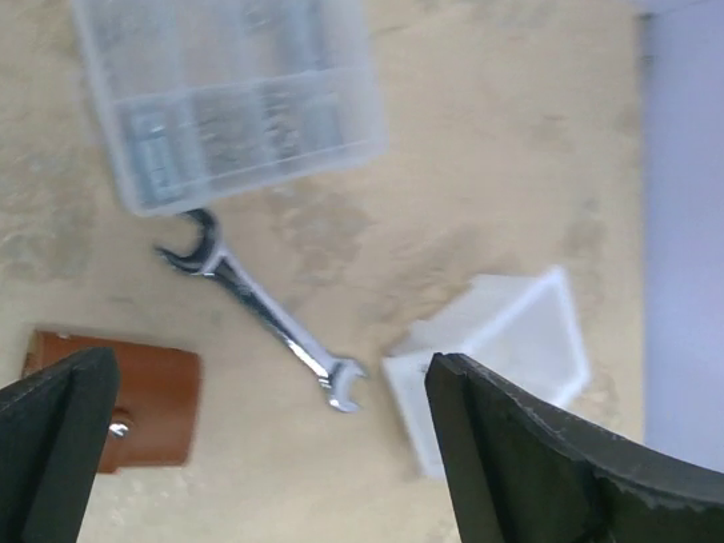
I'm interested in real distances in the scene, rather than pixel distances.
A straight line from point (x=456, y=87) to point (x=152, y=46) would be 30.5 cm long.
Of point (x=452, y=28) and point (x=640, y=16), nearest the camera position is point (x=452, y=28).
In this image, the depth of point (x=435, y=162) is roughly 53.5 cm.
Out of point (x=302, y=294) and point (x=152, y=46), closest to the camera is point (x=152, y=46).
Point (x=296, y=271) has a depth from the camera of 43.8 cm.
